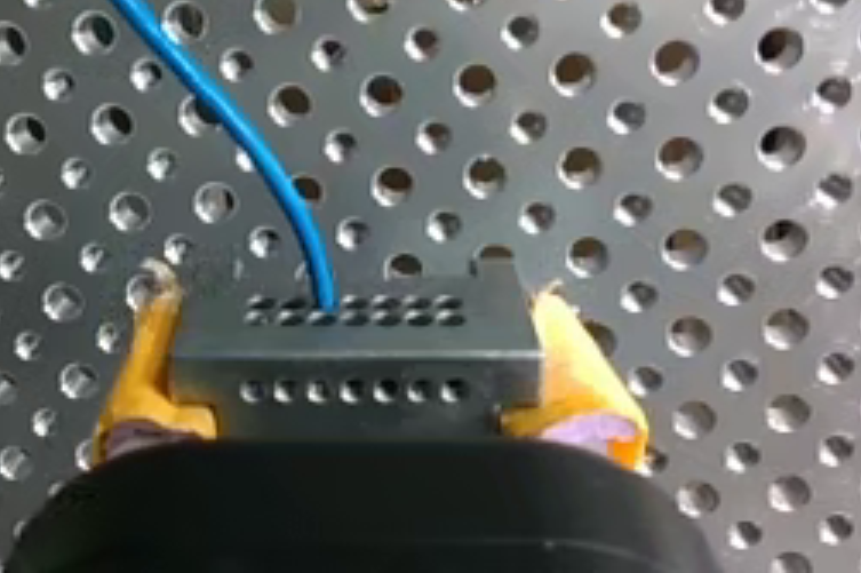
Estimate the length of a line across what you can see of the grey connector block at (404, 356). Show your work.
Actual size ≈ 4.3 cm
Opposite edges: (171, 372), (538, 347)
Apparent size = √((538 - 171)² + (372 - 347)²) = 368 px
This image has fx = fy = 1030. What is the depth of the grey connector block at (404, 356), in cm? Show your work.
Depth = focal length · actual size / apparent size = 1030 · 4.3 / 368 = 12.0 cm
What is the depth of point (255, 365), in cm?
12.1
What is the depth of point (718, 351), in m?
0.228
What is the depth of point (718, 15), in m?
0.210
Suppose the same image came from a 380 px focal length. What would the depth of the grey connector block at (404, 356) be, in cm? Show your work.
Depth = focal length · actual size / apparent size = 380 · 4.3 / 368 = 4.4 cm
